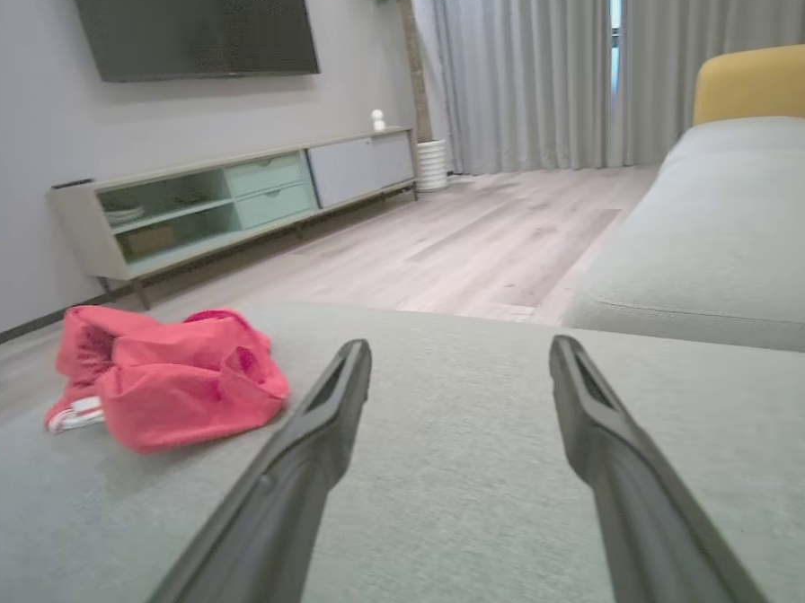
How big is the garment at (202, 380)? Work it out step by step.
Physical span ~ 18.1 cm
Edges: (66, 377), (288, 383)
Span in the image = sqrt((288 - 66)**2 + (383 - 377)**2) = 222 px
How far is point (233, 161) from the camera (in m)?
1.915
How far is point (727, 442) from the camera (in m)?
0.246
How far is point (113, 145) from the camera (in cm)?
184.7
